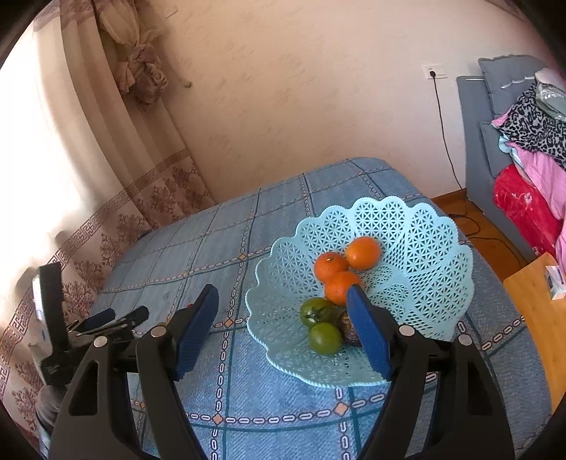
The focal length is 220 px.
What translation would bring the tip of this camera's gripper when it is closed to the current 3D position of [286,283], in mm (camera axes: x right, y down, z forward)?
(5, 22, 115)

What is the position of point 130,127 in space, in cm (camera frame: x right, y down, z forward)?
(-63.1, -44.0, 66.9)

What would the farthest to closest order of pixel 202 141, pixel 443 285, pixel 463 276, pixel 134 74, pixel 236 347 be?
pixel 202 141, pixel 134 74, pixel 236 347, pixel 443 285, pixel 463 276

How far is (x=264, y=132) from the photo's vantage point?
1.073 metres

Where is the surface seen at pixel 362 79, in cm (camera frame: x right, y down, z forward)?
(42.6, -79.4, 86.6)

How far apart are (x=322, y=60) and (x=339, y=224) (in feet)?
3.392

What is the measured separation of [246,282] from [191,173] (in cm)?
105.5

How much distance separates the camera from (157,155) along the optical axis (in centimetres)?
95.8

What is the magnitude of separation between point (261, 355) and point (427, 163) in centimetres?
139.8

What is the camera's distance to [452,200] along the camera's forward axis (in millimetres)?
1186

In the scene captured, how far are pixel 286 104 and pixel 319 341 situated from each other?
3.641ft

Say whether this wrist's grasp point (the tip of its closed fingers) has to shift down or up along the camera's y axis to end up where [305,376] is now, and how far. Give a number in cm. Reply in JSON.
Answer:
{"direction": "down", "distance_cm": 6.1}

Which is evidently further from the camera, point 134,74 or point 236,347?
point 134,74

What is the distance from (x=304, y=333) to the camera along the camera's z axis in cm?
19.4

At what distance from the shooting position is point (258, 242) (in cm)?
37.5

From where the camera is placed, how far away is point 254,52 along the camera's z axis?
82.2cm

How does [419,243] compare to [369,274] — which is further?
[369,274]

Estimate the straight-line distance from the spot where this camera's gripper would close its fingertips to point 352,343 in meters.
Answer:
0.090

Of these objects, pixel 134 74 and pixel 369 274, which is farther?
pixel 134 74

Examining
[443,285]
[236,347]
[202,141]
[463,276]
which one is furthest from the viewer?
[202,141]

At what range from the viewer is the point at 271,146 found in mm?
1114

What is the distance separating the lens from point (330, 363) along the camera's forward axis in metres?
0.153

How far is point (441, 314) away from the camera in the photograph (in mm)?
129

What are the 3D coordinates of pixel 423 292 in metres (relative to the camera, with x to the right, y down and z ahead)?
(0.137, 0.058, 0.171)

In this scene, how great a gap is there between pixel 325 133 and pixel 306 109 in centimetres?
16.3

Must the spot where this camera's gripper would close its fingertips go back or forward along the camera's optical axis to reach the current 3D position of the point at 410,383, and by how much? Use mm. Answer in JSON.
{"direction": "back", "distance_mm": 84}

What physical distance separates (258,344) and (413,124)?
4.306 feet
